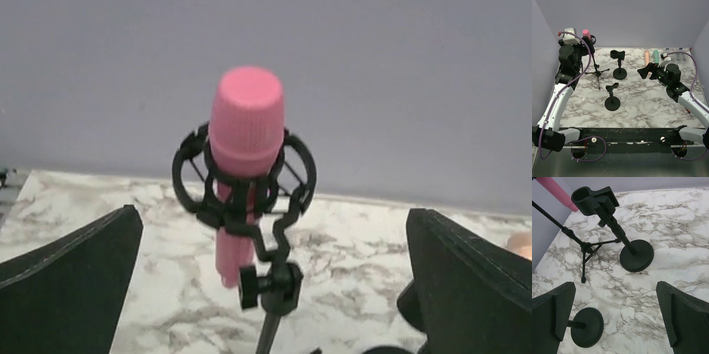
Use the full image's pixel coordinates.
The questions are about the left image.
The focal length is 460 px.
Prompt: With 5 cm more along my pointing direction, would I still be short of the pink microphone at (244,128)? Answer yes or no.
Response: yes

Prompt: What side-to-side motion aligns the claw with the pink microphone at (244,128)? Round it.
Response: Estimate: 2 cm to the left.

